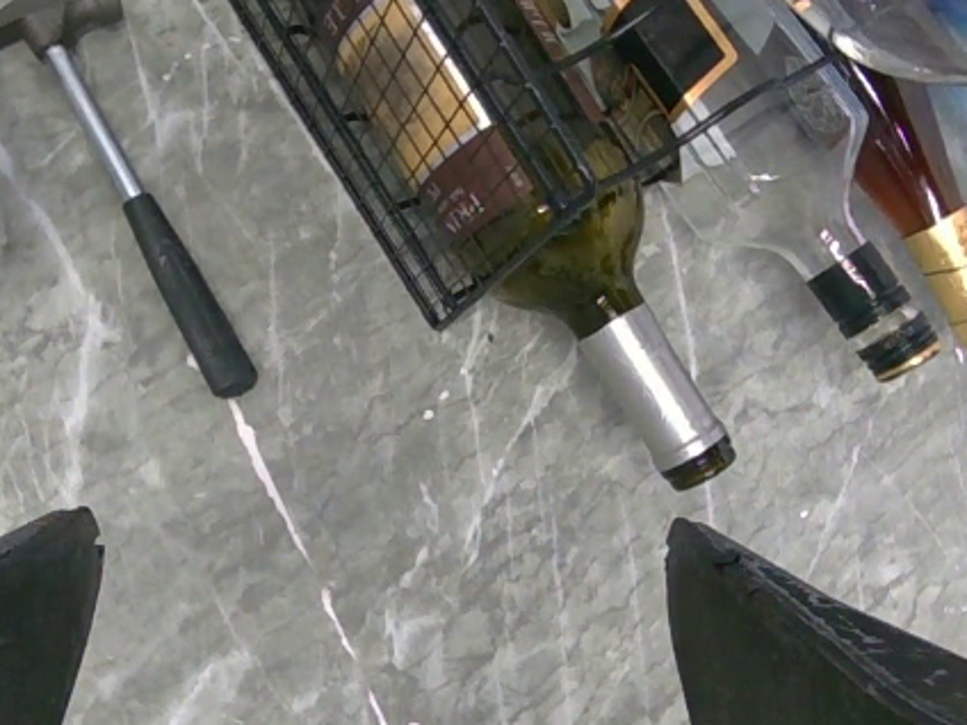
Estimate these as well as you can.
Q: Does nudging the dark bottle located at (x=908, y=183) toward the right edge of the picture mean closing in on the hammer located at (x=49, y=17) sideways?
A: no
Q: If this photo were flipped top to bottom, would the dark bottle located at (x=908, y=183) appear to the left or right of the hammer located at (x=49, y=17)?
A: right
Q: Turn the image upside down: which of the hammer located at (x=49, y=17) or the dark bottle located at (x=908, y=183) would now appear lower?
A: the hammer
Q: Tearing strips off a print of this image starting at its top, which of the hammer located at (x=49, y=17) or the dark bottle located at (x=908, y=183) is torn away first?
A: the hammer
